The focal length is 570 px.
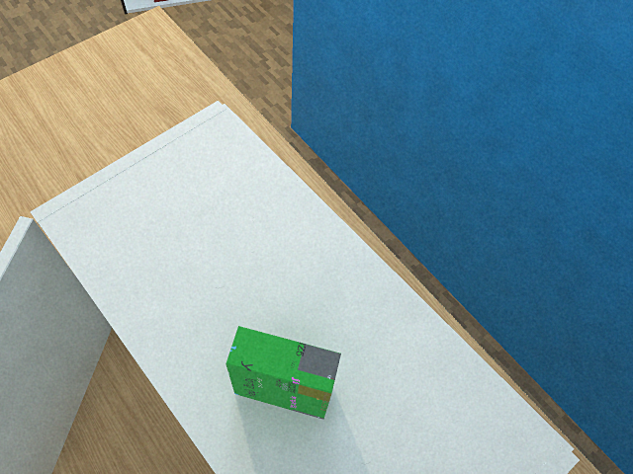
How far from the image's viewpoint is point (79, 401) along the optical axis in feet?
2.448

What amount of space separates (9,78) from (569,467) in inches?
42.07

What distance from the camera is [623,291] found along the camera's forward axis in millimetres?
1058

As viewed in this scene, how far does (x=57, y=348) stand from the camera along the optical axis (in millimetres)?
652

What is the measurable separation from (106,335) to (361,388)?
1.493 ft

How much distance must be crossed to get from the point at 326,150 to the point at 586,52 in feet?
3.041

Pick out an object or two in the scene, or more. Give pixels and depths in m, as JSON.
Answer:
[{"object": "box", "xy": [282, 371], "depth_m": 0.396}]

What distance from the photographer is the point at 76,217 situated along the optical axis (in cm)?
54.6

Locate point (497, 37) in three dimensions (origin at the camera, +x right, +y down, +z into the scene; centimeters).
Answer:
(30.0, -33.2, 96.8)

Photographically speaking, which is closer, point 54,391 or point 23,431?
point 23,431

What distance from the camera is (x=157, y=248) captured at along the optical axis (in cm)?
53.5

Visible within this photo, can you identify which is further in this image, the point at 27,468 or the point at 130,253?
the point at 27,468

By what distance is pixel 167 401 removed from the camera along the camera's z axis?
1.531ft

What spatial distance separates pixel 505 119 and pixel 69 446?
88.7 cm

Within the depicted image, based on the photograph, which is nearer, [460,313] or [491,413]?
[491,413]

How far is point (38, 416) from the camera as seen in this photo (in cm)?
63.9

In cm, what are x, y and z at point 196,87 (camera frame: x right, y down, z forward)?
(-22.1, -27.6, 103.9)

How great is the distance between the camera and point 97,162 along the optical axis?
947 millimetres
